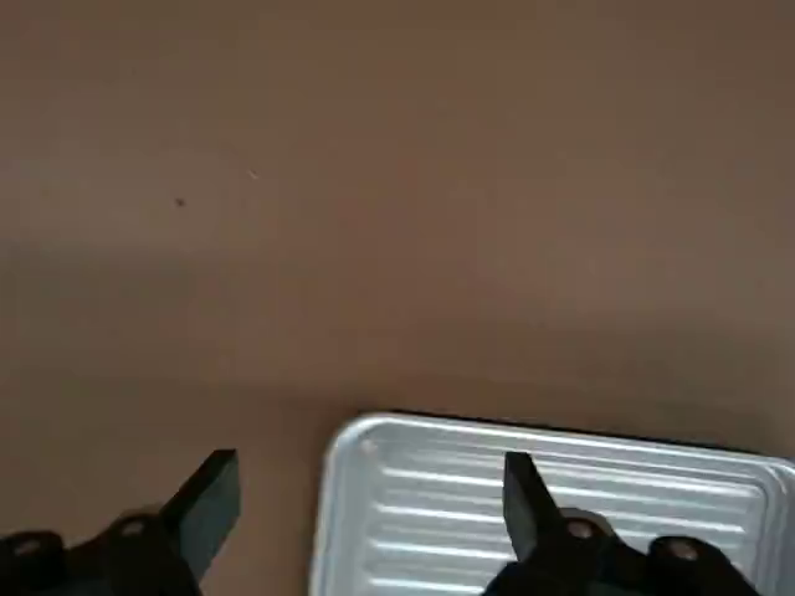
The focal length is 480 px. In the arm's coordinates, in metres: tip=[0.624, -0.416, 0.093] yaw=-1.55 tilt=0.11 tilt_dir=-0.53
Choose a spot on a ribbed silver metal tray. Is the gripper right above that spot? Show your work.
Ribbed silver metal tray: at (410, 518)
Going straight down, the gripper lands at: (376, 396)
Error right in the image ≈ 0.018 m
Error up in the image ≈ -0.064 m
Image right, in the arm's axes = (cos(yaw), sin(yaw)) = (cos(-1.55), sin(-1.55)) = (0.021, -1.000)
Image up, in the arm's axes = (-sin(yaw), cos(yaw)) = (1.000, 0.021)
Move = error right × image right + error up × image up = 0.018 × (0.021, -1.000) + (-0.064) × (1.000, 0.021) = (-0.064, -0.019) m
Goal = tip + move = (0.624, -0.416) + (-0.064, -0.019) = (0.560, -0.435) m
Distance to move = √((-0.064)² + (-0.019)²) = 0.067 m
Lined up (within 0.02 m)? 0.067 ≥ 0.02, so no
